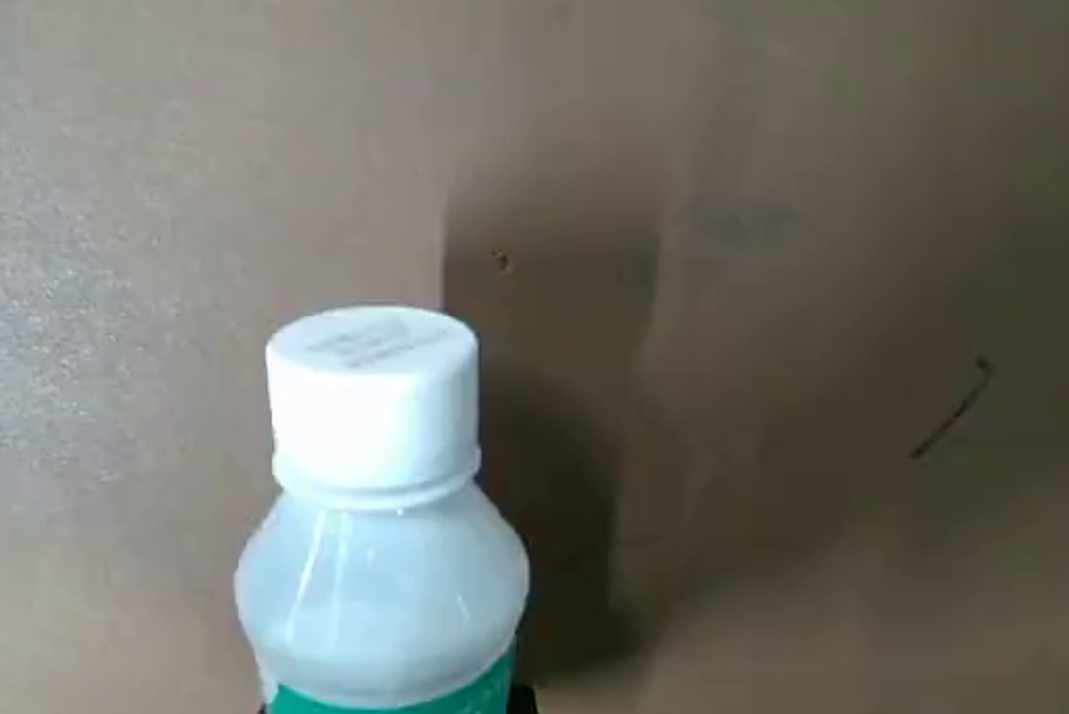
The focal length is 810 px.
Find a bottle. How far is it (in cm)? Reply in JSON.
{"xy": [379, 581], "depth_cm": 10.4}
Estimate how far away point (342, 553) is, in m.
0.104
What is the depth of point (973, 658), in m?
0.166
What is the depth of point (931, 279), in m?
0.134
